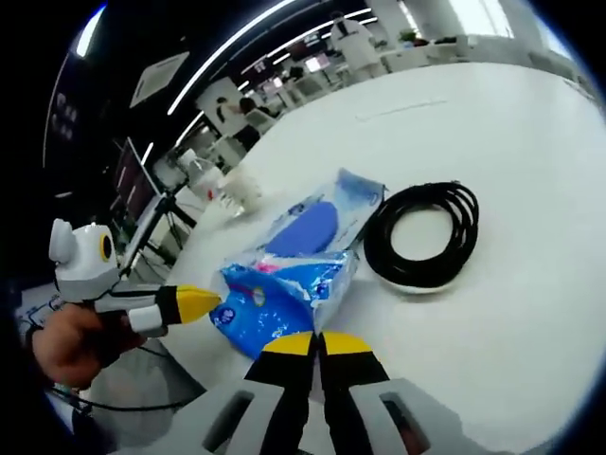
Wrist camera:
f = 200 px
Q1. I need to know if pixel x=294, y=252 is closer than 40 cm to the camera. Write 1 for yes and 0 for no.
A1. 1

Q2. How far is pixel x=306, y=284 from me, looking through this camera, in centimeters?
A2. 14.0 cm from the camera.

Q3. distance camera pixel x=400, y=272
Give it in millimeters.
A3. The depth is 151 mm.

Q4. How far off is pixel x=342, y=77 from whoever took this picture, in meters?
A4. I'd say 2.159 m.

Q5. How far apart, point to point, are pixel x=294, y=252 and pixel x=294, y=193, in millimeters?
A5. My estimate is 140 mm.

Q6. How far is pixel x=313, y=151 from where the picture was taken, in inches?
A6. It's about 16.5 in away.

